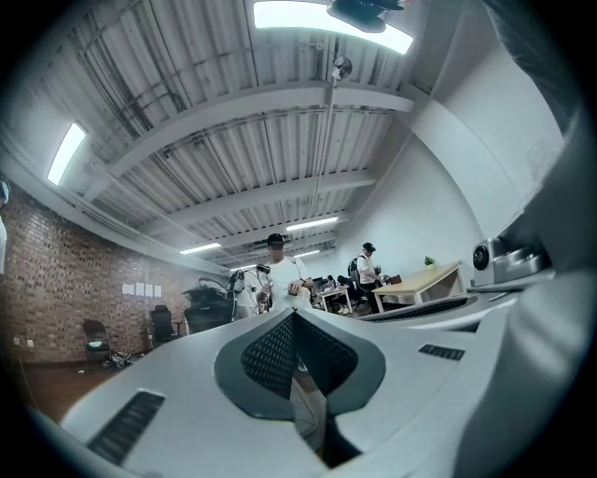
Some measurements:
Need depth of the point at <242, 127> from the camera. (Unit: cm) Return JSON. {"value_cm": 148}
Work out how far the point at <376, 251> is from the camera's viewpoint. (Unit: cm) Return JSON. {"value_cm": 342}
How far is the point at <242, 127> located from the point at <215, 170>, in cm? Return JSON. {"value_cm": 85}
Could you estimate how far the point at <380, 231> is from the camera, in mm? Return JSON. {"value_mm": 3115}
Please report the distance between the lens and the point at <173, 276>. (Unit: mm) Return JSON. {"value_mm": 3343}
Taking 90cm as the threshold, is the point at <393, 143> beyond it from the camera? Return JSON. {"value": true}
